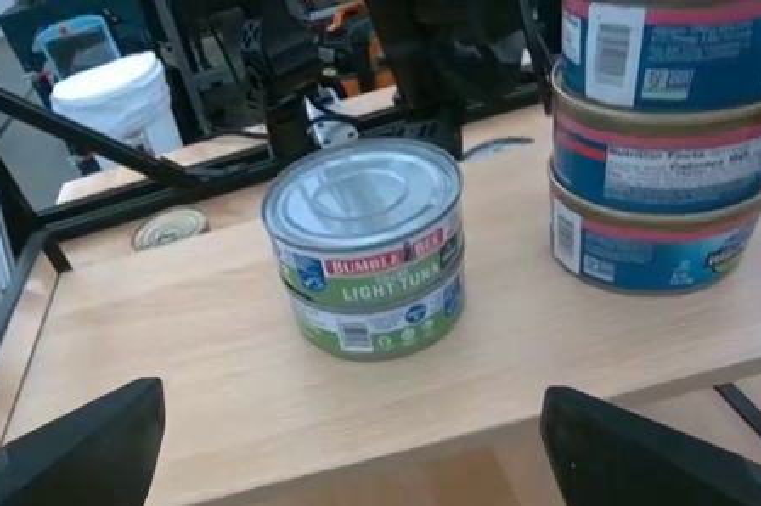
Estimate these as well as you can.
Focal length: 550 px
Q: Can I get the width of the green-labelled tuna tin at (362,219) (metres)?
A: 0.075 meters
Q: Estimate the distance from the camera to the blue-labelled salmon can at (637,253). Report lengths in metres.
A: 0.224 meters
